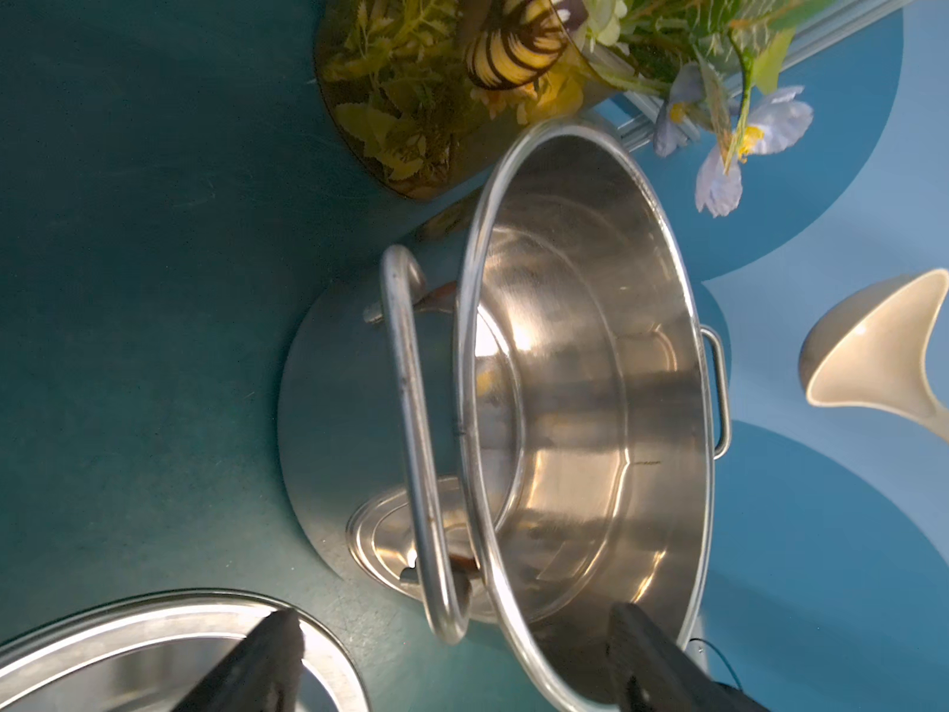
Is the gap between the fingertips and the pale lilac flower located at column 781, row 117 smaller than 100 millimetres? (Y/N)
N.

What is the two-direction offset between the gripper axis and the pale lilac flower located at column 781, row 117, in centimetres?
Right 17.6 centimetres, up 10.5 centimetres.

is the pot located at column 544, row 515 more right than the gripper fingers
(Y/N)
Y.

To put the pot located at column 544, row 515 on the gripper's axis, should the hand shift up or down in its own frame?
Down.

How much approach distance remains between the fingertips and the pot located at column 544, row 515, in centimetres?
Roughly 19.1 centimetres.

